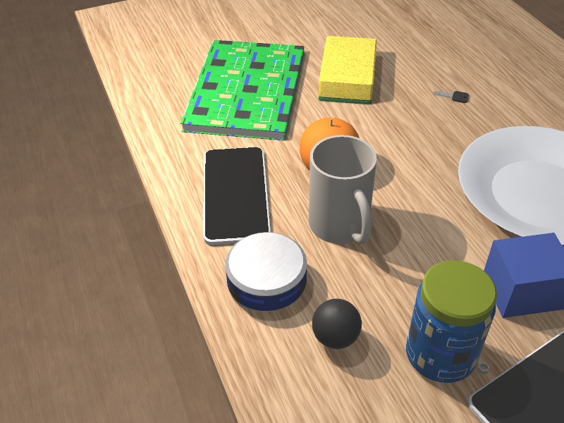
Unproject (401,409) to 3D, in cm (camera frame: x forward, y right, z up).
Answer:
(62.0, 10.9, -18.2)

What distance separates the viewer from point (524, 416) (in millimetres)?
605

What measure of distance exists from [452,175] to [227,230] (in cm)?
28.8

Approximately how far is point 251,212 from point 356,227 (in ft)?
0.414

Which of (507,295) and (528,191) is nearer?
(507,295)

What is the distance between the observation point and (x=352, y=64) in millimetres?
941

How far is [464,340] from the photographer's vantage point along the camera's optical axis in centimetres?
58.0

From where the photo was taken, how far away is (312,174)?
0.713m

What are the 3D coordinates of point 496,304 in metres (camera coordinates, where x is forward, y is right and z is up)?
(0.699, 0.222, -0.096)

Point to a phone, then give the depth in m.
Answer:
(234, 194), 0.805 m

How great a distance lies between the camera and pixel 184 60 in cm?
101.8

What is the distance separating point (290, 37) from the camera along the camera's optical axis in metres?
1.057

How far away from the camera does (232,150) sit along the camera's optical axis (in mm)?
861

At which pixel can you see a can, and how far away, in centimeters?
[266,271], 68.9 centimeters

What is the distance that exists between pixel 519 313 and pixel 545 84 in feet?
1.366

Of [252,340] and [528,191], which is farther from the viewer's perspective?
[528,191]

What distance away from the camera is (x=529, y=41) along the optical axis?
3.408 feet

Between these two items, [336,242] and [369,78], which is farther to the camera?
[369,78]

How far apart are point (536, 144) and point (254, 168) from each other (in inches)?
14.03
